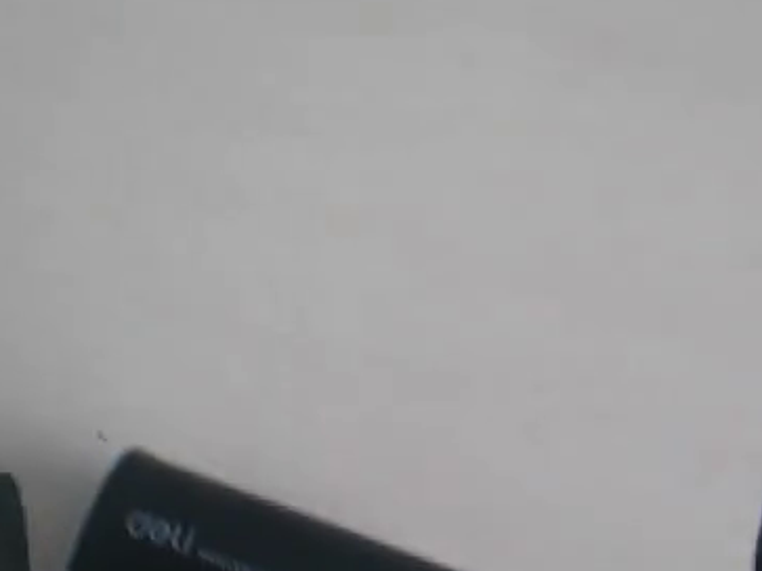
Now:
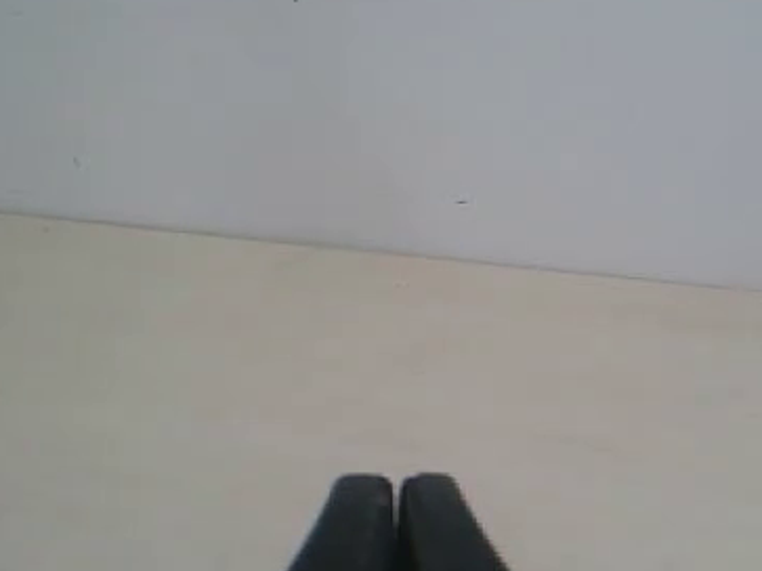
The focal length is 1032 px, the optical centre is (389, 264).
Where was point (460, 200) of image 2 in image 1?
out of view
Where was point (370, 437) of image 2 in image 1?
[319, 42]
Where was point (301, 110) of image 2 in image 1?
out of view
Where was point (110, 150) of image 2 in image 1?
out of view
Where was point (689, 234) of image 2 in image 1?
out of view
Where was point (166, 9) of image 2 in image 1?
out of view
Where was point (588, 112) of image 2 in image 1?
out of view
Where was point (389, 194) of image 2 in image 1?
out of view
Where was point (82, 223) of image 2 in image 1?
out of view
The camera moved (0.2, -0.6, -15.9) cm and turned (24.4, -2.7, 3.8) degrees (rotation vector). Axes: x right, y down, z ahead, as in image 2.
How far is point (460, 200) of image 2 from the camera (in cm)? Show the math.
Match in image 1: out of view, so can't triangulate
Depth by eye ≈ 62.7 cm
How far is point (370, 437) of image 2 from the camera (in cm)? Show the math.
Match in image 1: (319, 42)
Lens distortion: small
Corrected for the turn = (319, 42) rotated by (-24.4, 2.7, -3.8) degrees = (369, 492)
Parallax in y = 492 − 437 = 55 px
Pixels from centre = 492 − 264 = 228 px
Depth = (focal length × move down − pixels from centre × move ahead) ÷ parallax = (1032 × (-0.6) − 228 × (-15.9)) ÷ 55 = (-619.2 − (-3625.2)) ÷ 55 = 3006 ÷ 55 = 54.7 cm
